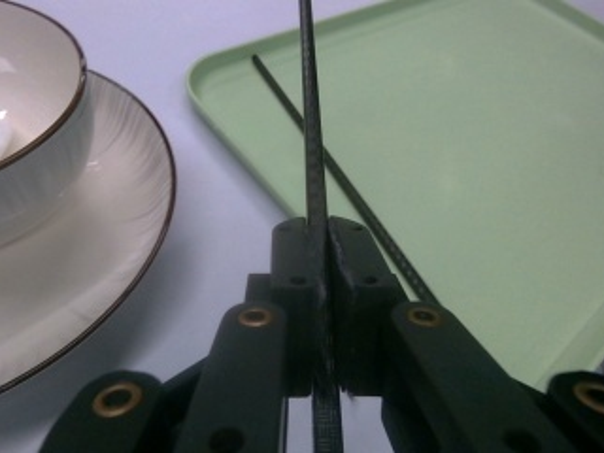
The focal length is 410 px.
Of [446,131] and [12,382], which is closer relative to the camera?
[12,382]

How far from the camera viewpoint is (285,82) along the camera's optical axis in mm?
274

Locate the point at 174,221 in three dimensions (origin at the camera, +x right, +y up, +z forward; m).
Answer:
(-0.064, 0.002, 0.201)

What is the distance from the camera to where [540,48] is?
1.195ft

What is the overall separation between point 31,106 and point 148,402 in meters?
0.168

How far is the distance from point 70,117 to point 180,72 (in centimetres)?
14.8

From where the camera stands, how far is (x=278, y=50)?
29.2 cm

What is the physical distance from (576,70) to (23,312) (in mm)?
426

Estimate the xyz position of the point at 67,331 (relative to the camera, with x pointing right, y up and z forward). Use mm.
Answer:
(-89, -40, 149)

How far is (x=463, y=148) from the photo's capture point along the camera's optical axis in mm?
270

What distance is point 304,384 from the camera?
76 mm

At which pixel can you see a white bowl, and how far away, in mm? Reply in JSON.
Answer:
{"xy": [19, 121], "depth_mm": 171}

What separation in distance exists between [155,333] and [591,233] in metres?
0.249

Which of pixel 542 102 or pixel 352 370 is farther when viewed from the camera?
pixel 542 102

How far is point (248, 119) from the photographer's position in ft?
0.813

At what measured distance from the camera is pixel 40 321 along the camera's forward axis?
15.7cm

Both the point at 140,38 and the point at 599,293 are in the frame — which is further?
the point at 140,38

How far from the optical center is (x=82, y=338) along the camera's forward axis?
0.131 metres
